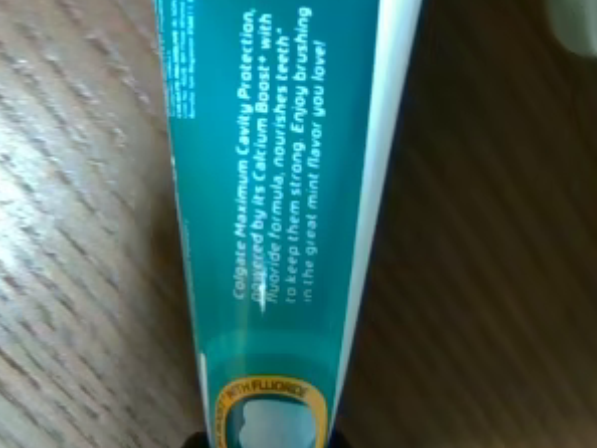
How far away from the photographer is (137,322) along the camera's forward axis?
0.298 ft

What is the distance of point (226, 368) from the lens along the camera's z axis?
0.069 metres

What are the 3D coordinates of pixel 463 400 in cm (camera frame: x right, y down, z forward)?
(2.5, 2.7, 10.0)

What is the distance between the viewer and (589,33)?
8.0 cm

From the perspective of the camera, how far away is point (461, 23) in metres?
0.085

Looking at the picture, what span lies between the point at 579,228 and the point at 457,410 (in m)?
0.032

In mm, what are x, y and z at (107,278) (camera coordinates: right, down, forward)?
(-27, 8, 89)

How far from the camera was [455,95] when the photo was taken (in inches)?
3.44

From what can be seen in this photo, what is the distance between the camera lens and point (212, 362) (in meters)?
0.069

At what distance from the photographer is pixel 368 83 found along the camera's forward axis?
0.060 metres

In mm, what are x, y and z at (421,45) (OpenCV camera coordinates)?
(15, -23, 85)

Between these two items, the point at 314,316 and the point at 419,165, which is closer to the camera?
the point at 314,316

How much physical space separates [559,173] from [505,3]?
0.080 ft

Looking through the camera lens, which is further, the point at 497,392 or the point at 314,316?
the point at 497,392

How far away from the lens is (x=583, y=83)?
0.089 metres

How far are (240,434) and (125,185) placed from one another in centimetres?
3.6

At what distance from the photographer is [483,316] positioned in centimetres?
9.7

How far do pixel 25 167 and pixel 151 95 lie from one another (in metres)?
0.019

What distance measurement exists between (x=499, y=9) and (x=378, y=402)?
0.188 feet
